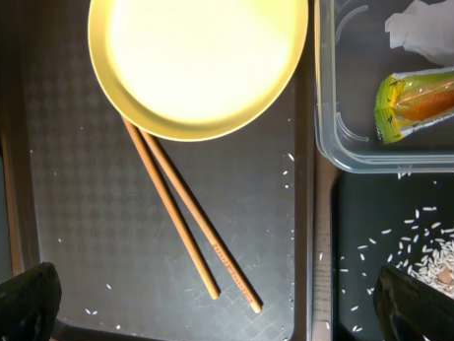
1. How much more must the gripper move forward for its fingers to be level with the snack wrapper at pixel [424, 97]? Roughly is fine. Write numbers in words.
Fifteen centimetres.
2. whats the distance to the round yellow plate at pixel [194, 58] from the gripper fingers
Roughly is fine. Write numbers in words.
Twenty-three centimetres.
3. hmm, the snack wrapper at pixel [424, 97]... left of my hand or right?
Right.
